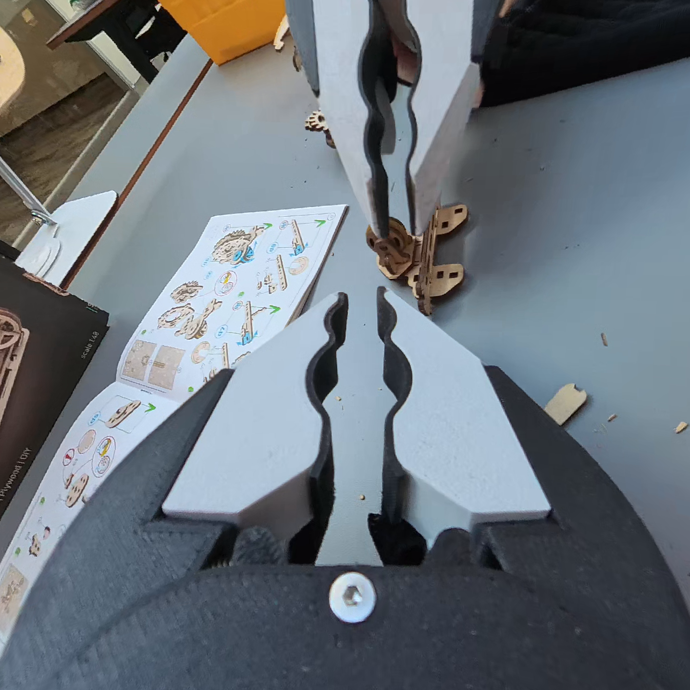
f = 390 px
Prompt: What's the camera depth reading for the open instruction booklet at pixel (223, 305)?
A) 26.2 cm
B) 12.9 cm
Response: A

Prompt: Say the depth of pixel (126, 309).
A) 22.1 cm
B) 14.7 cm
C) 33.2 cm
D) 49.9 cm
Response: C

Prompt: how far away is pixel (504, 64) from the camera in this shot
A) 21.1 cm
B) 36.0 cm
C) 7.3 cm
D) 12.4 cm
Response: A

